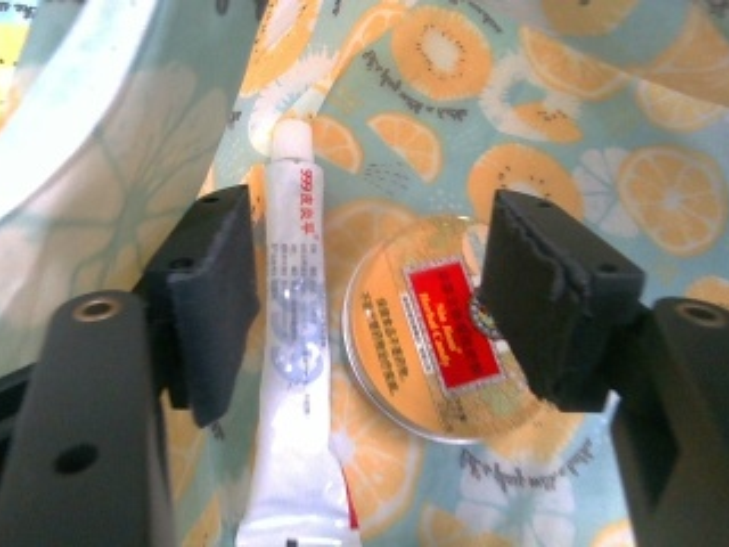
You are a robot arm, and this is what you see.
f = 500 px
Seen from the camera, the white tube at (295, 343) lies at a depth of 144mm.
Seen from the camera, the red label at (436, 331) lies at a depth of 148mm.
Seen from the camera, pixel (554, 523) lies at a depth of 161mm.
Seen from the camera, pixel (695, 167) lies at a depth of 219mm.
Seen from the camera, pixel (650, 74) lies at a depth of 223mm.
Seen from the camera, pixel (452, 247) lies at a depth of 159mm.
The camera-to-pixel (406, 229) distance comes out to 158mm.
